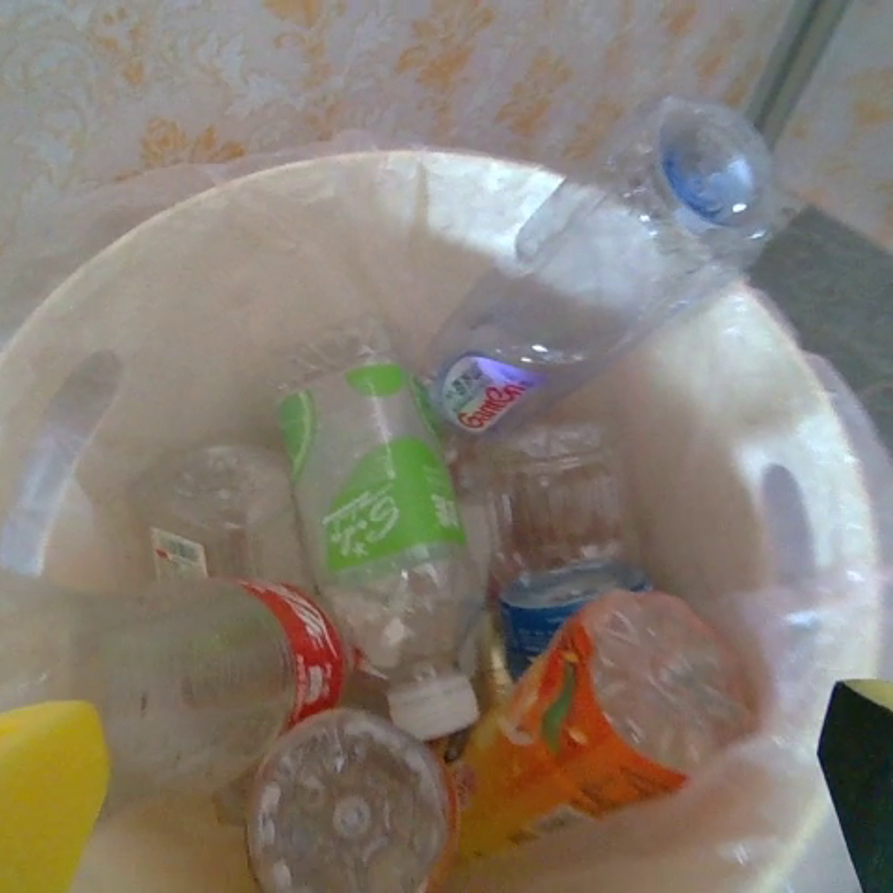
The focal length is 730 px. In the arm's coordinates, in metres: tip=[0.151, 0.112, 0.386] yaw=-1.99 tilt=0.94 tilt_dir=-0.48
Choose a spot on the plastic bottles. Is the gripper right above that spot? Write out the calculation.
Plastic bottles: pixel (350, 819)
Spot straight below the gripper: (431, 780)
Offset right in the picture ≈ -0.022 m
Offset up in the picture ≈ -0.010 m
Picture right, in the arm's axes = (cos(yaw), sin(yaw)) = (cos(-1.99), sin(-1.99)) = (-0.407, -0.913)
Picture up, in the arm's axes = (-sin(yaw), cos(yaw)) = (0.913, -0.407)
Move = offset right · picture right + offset up · picture up = -0.022 · (-0.407, -0.913) + (-0.010) · (0.913, -0.407) = (0.000, 0.024) m
New position = tip + move = (0.151, 0.112) + (0.000, 0.024) = (0.151, 0.136) m
Distance to move = √(0.000² + 0.024²) = 0.024 m
Lined up (within 0.02 m)? 0.024 ≥ 0.02, so no
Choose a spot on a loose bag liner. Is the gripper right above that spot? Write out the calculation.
Loose bag liner: pixel (879, 540)
Spot straight below the gripper: (431, 780)
Offset right in the picture ≈ 0.119 m
Offset up in the picture ≈ 0.057 m
Picture right, in the arm's axes = (cos(yaw), sin(yaw)) = (cos(-1.99), sin(-1.99)) = (-0.407, -0.913)
Picture up, in the arm's axes = (-sin(yaw), cos(yaw)) = (0.913, -0.407)
Move = offset right · picture right + offset up · picture up = 0.119 · (-0.407, -0.913) + 0.057 · (0.913, -0.407) = (0.004, -0.132) m
New position = tip + move = (0.151, 0.112) + (0.004, -0.132) = (0.155, -0.020) m
Distance to move = √(0.004² + (-0.132)²) = 0.132 m
Lined up (within 0.02 m)? 0.132 ≥ 0.02, so no
